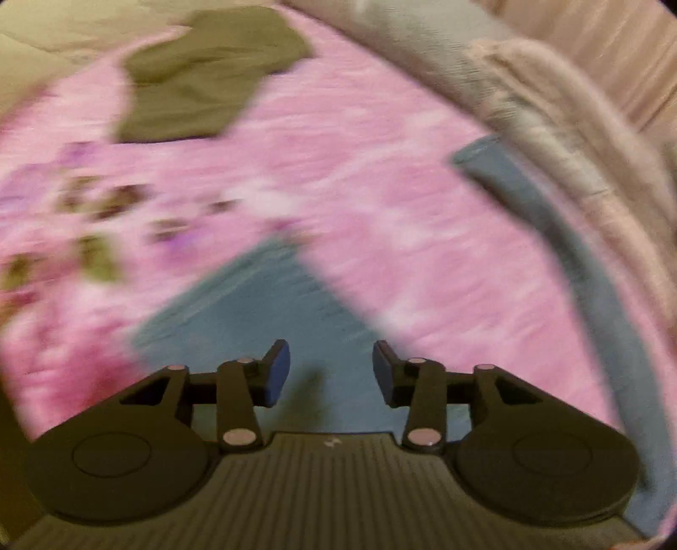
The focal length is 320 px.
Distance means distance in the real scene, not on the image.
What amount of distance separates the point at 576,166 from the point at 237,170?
52.9 centimetres

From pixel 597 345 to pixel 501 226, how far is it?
0.222 meters

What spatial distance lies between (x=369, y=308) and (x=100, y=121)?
0.393 m

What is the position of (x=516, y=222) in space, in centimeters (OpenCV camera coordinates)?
(24.4, -6.8, 36.7)

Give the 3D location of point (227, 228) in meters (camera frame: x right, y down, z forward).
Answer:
(-0.090, -0.039, 0.260)

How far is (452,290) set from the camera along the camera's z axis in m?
0.287

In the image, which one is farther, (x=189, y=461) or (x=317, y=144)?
(x=317, y=144)

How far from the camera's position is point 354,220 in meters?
0.298

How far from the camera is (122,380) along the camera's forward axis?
0.180 meters

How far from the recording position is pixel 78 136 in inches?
10.59

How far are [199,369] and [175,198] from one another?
0.159 m

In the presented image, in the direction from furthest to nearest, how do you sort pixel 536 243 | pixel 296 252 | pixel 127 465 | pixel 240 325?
pixel 536 243 > pixel 296 252 > pixel 240 325 > pixel 127 465

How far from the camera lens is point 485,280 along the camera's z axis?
30.4 centimetres

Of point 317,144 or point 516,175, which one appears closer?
point 317,144

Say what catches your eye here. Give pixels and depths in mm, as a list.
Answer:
- jeans [262, 312]: 233 mm
- olive garment [202, 76]: 328 mm
- beige bedding [550, 97]: 379 mm

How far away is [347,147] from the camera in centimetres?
35.0

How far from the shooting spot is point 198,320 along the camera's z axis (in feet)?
0.716

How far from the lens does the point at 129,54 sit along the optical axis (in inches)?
14.54
